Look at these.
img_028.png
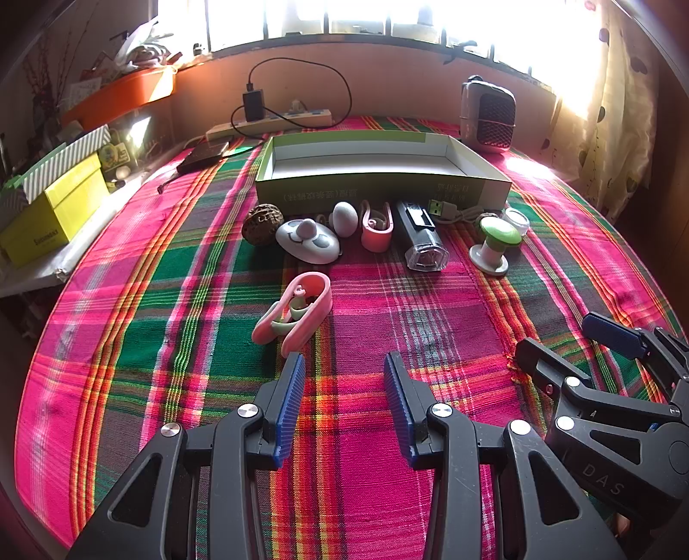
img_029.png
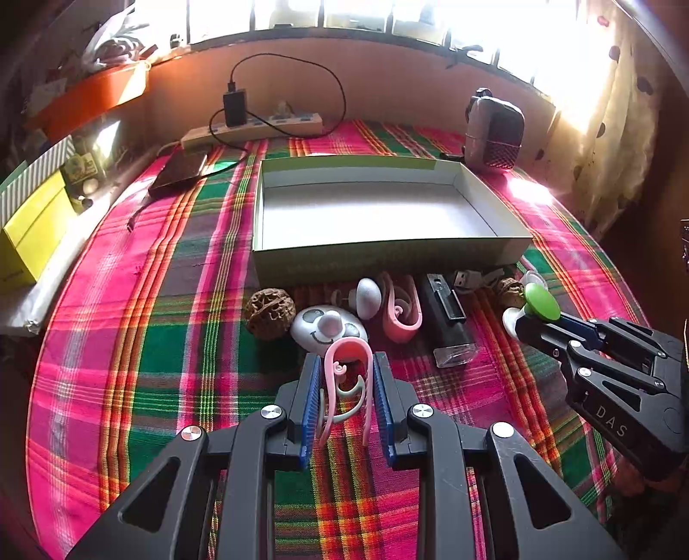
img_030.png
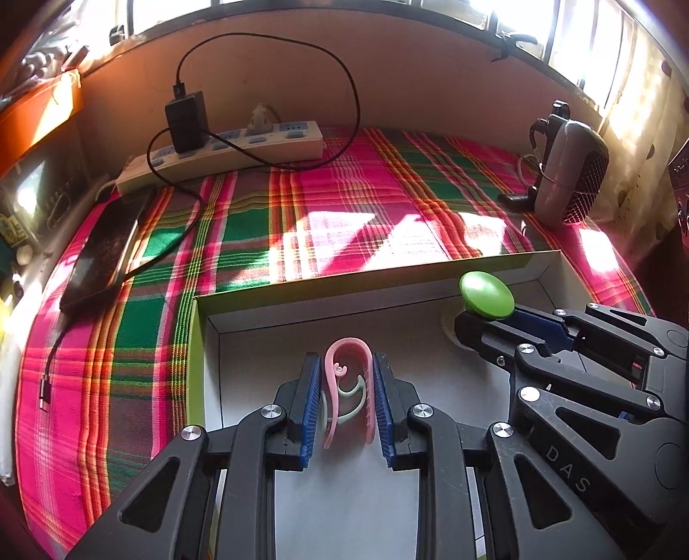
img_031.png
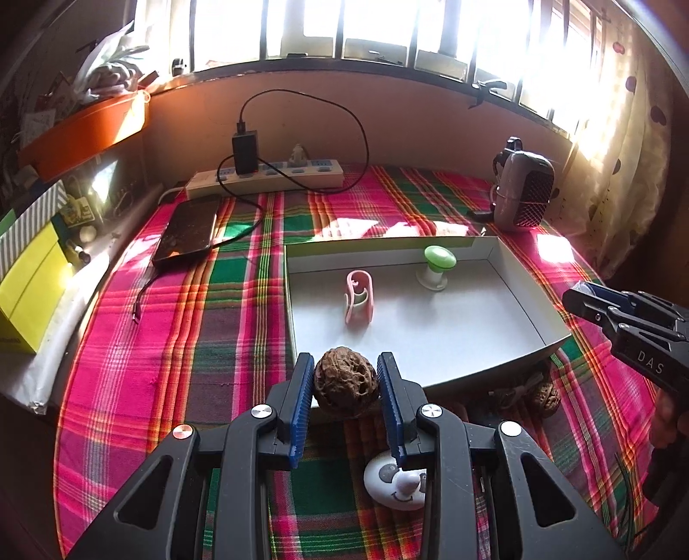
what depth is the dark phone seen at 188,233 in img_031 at Roughly 0.275 m.
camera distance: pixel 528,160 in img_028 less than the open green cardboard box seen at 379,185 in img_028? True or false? false
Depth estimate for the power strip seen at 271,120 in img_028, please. Depth: 0.423 m.
